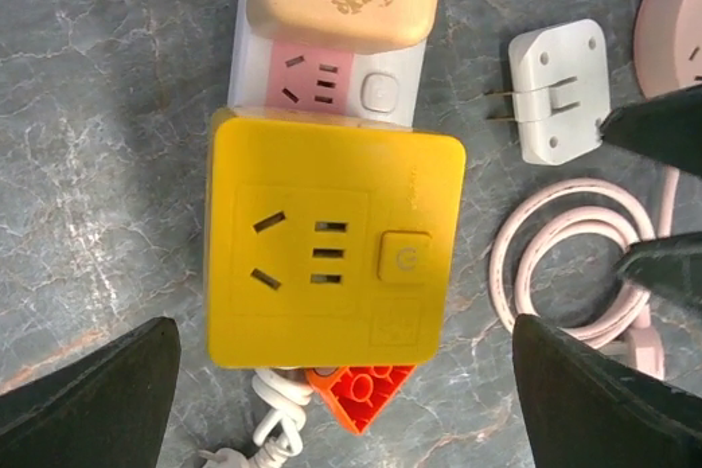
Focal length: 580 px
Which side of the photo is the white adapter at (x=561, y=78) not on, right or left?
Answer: left
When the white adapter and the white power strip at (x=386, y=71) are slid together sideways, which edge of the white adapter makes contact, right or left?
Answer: left
